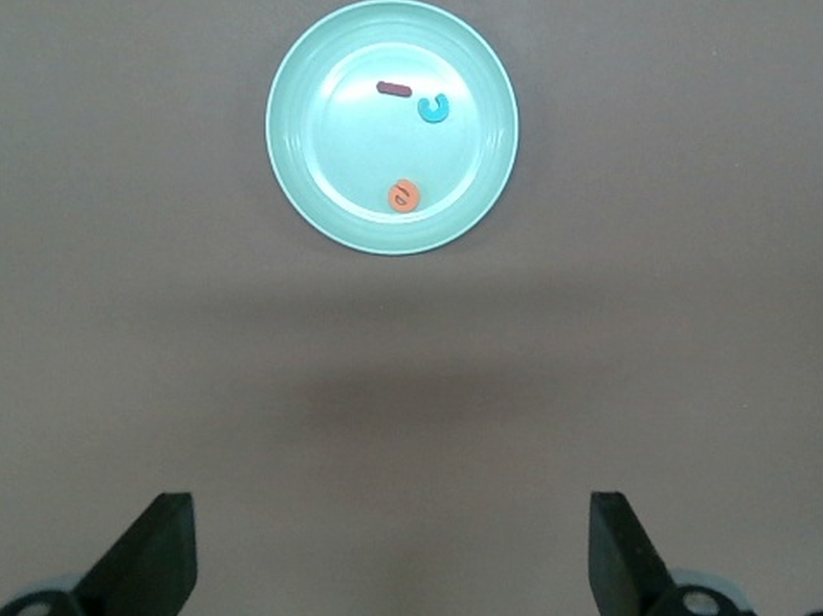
I need to move sideways to line up with the green plate at 349,135, and the move is 6.1 cm left.
The gripper's vertical error to the green plate at 349,135, expressed in its own frame, is 12.5 cm up.
From the lens, the green plate at 349,135 is about 54.1 cm away.
